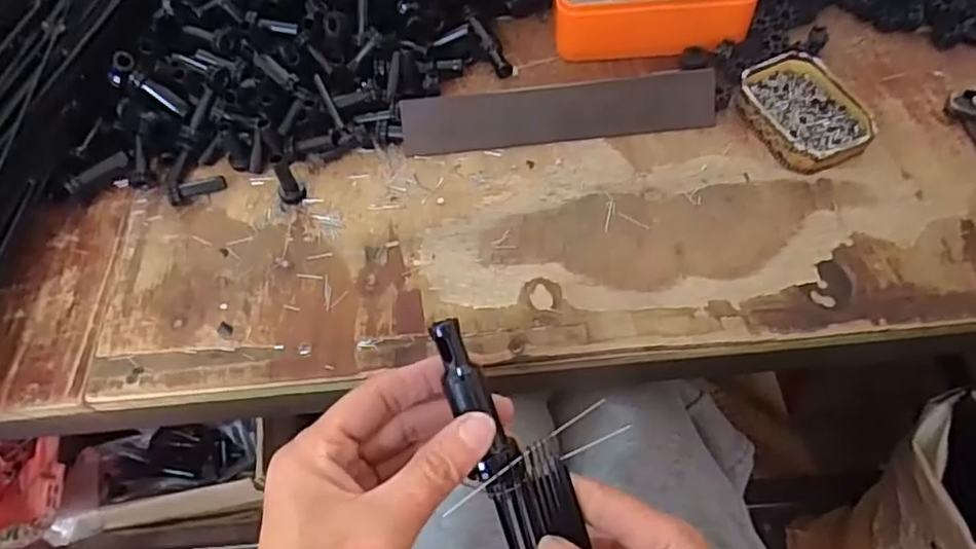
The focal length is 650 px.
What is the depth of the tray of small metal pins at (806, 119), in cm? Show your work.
Edge pixels: (755, 64), (845, 161)
Actual size ≈ 9.0 cm
Size in pixels = √((845 − 755)² + (161 − 64)²) = 132 px
Depth = focal length × actual size ÷ size in pixels = 650 × 9.0 ÷ 132 = 44.3 cm
